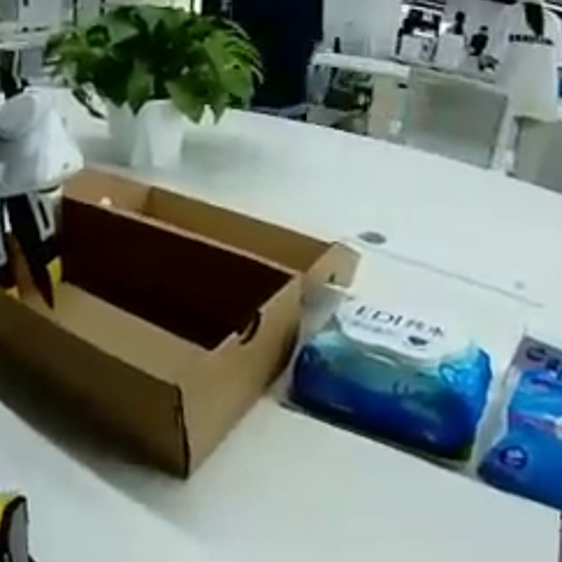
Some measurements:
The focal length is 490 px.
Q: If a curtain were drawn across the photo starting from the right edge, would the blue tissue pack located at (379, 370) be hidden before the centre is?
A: Yes.
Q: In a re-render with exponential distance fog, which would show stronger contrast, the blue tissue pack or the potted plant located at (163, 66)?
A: The blue tissue pack.
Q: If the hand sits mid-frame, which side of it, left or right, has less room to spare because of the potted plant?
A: Left.
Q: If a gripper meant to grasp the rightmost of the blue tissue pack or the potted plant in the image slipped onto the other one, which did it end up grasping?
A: The potted plant.
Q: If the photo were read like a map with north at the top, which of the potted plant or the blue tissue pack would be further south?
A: The blue tissue pack.
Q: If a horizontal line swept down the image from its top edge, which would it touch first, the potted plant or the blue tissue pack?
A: The potted plant.
